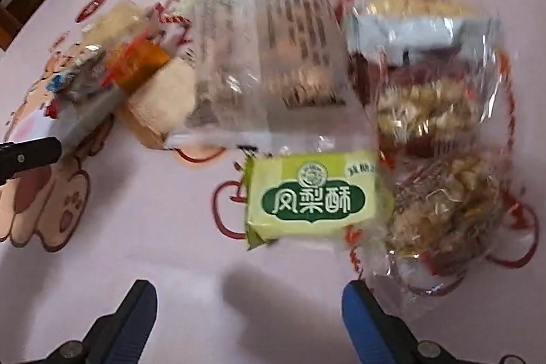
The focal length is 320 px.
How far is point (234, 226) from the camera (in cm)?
16.4
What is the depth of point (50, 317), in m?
0.182
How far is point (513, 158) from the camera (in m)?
0.127
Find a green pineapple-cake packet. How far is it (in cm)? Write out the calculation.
Pixel: (311, 201)
Endpoints: (245, 202), (376, 195)
Span in pixels = √((376 − 245)² + (202 − 195)²) = 131 px
Real span ≈ 5.8 cm
Distance from the camera = focal length × real span / span in pixels = 320 × 5.8 / 131 = 14.2 cm
